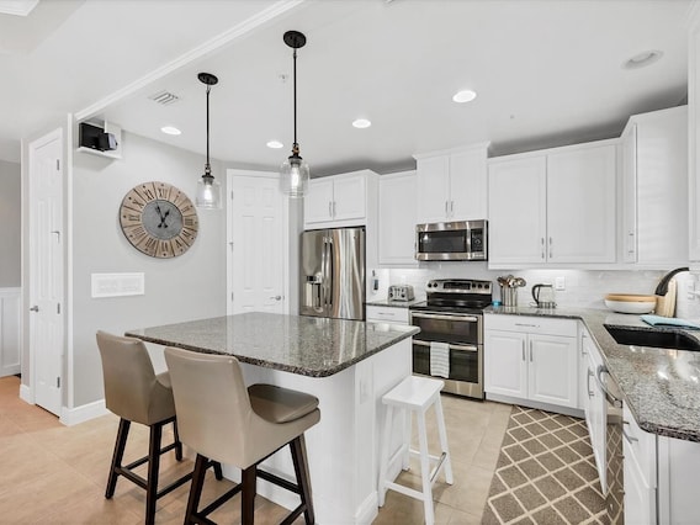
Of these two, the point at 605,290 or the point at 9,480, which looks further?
the point at 605,290

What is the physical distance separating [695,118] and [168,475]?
11.2ft

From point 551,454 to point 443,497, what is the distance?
3.21 feet

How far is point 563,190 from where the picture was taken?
322 centimetres

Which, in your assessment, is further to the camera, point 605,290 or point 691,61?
point 605,290

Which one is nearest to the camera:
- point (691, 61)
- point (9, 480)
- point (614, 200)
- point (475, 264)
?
point (691, 61)

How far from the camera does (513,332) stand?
3225 mm

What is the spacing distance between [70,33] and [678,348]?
13.0 ft

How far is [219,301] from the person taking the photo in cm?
410

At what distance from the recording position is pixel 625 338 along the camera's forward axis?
237cm

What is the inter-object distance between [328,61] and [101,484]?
116 inches

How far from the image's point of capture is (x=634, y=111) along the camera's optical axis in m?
2.79

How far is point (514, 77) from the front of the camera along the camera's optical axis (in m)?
2.30

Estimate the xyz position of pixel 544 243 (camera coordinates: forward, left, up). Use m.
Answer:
(3.31, -1.85, 0.18)

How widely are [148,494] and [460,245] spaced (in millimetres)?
3157

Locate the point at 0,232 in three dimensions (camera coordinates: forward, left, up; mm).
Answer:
(4077, 4038, 348)

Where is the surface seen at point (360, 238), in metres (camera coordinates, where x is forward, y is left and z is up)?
(4.05, -0.12, 0.28)

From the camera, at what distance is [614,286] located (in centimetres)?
329

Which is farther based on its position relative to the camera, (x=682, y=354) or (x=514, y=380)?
(x=514, y=380)

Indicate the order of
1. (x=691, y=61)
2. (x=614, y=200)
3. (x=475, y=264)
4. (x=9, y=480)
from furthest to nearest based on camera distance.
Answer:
(x=475, y=264) → (x=614, y=200) → (x=9, y=480) → (x=691, y=61)

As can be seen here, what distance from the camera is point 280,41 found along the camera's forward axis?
1.93 m

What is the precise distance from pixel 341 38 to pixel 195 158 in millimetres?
2556

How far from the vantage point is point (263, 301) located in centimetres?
427
